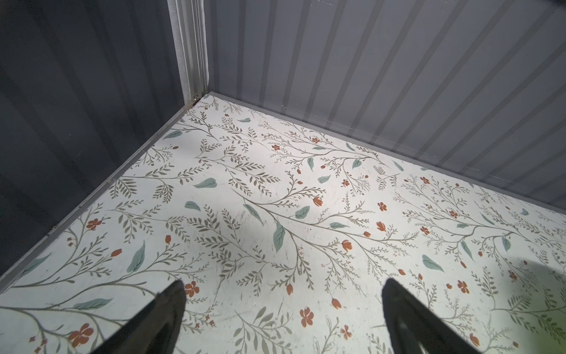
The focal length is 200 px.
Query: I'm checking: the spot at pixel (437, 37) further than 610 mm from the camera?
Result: No
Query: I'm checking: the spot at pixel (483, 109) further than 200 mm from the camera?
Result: Yes
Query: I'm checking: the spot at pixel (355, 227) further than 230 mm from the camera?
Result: Yes
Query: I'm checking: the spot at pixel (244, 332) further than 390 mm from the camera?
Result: No
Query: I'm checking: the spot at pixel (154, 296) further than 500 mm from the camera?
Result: No
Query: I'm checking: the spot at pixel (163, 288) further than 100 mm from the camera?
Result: Yes
